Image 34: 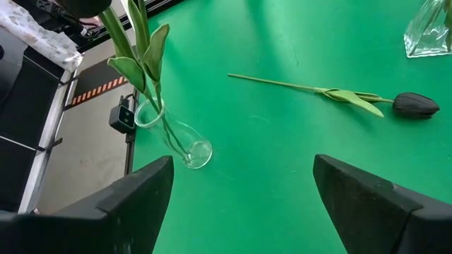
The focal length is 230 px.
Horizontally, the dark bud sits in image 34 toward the right.
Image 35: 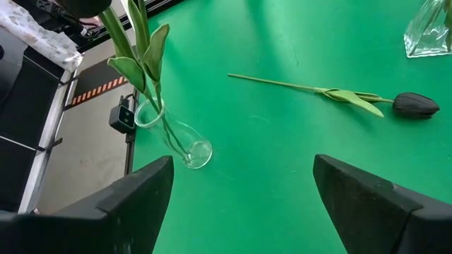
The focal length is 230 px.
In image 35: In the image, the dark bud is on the right.
